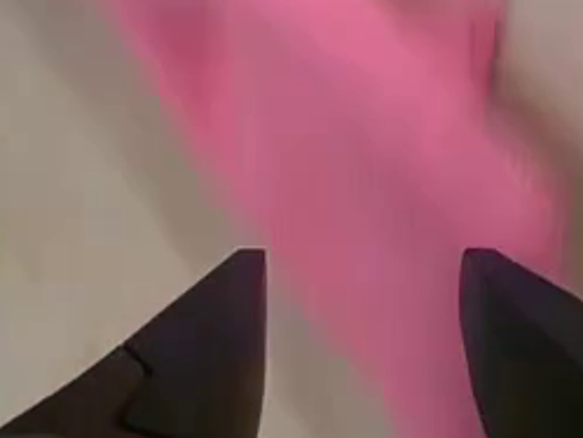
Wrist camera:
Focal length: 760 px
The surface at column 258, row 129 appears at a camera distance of 20 centimetres.
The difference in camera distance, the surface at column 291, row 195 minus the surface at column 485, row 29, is 3 centimetres.
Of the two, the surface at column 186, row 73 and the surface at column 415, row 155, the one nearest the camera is the surface at column 415, row 155.
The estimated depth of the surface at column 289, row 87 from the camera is 20 centimetres.
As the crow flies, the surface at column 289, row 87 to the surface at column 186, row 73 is 4 centimetres.
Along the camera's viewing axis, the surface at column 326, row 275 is 19 centimetres out.
